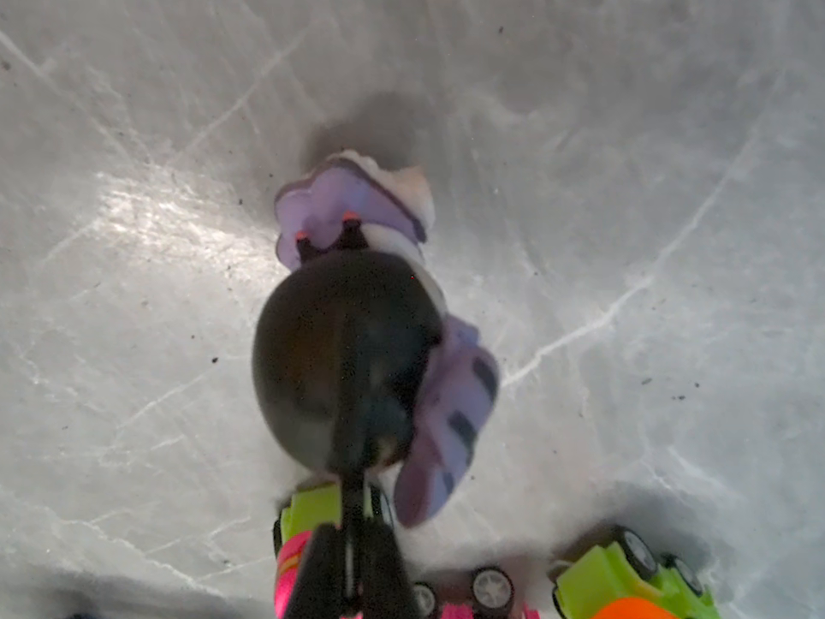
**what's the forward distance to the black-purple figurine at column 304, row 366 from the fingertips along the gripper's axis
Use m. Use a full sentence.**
The axial distance from the jaws to the black-purple figurine at column 304, row 366 is 0.009m.

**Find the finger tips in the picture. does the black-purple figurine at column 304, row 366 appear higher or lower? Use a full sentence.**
The black-purple figurine at column 304, row 366 is higher in the picture.

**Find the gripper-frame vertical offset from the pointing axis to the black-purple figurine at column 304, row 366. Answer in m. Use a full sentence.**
For the arm to point straight at the black-purple figurine at column 304, row 366, its up/down shift in the gripper's frame is 0.029m up.

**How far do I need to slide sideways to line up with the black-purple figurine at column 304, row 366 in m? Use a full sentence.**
Seen from the wrist camera, the black-purple figurine at column 304, row 366 is offset from the fingertips by 0.008m to the left.

